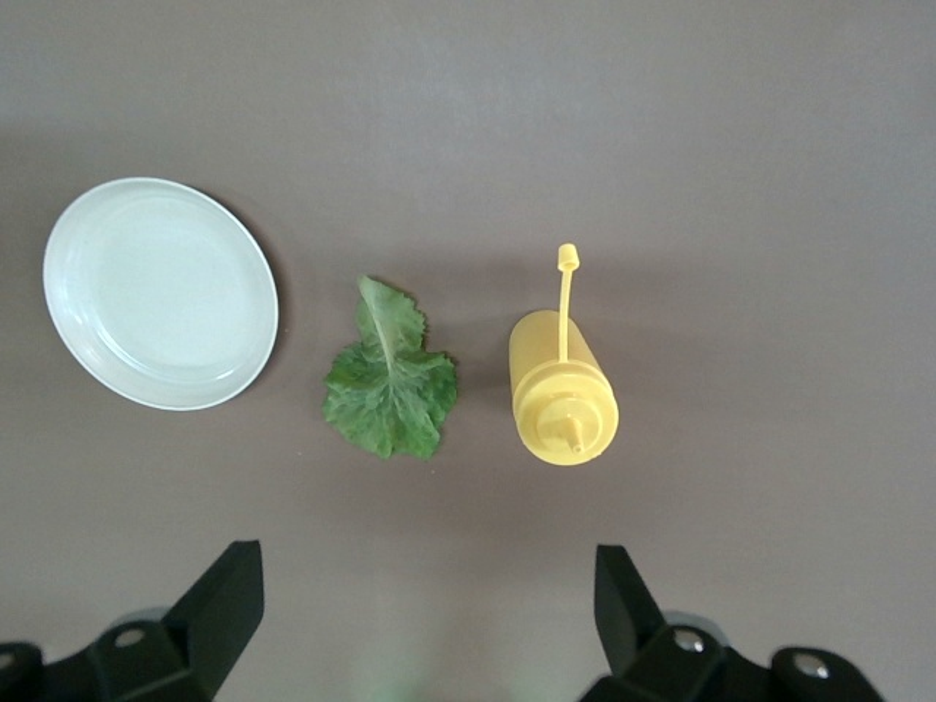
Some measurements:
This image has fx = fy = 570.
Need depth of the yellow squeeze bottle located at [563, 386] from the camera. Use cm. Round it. About 34 cm.
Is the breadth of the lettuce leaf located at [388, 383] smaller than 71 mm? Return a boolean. False
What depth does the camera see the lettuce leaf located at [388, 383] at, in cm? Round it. About 49 cm.
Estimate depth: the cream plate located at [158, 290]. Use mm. About 490 mm.
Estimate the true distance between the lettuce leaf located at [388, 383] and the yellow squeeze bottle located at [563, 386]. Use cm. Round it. About 20 cm.
